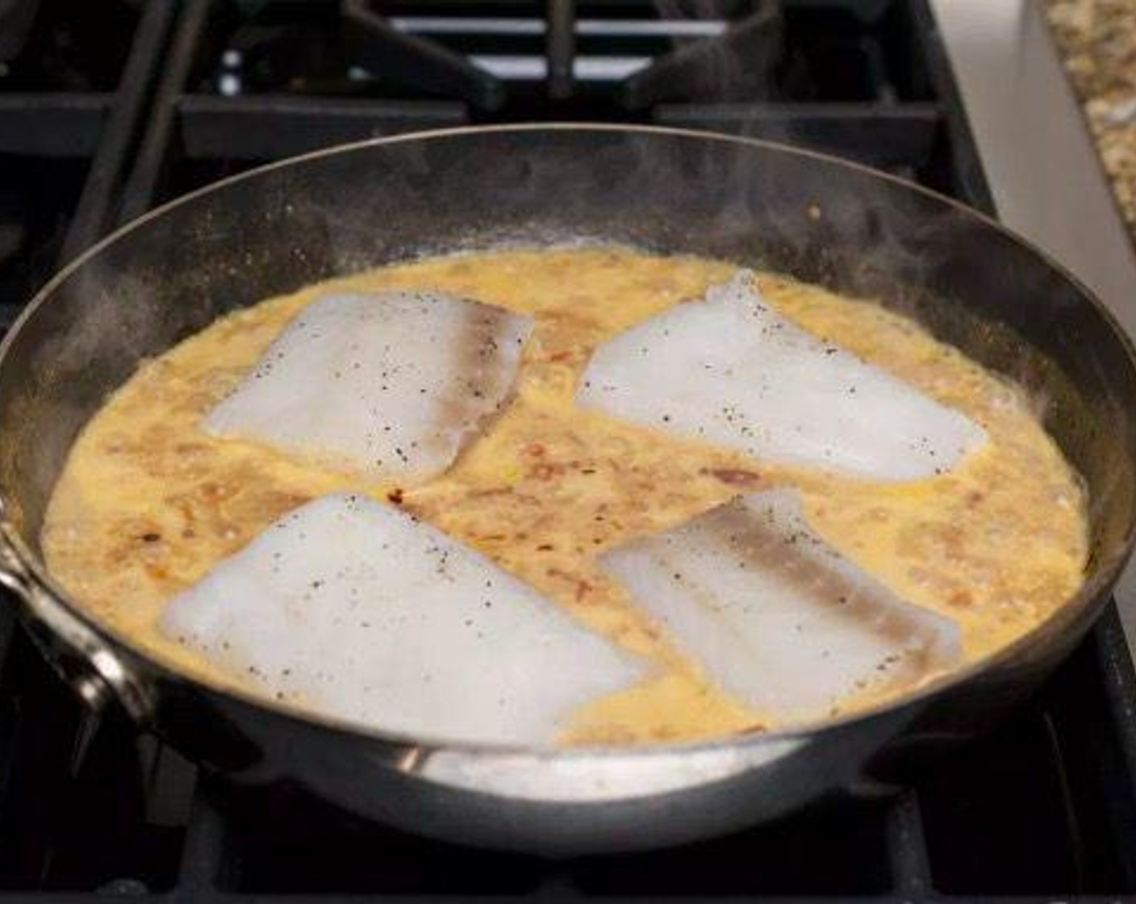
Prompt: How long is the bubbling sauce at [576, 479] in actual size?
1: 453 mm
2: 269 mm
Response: 2

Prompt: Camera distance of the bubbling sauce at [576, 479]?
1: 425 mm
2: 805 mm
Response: 2

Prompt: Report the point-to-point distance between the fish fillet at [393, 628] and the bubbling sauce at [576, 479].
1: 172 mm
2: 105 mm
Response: 2

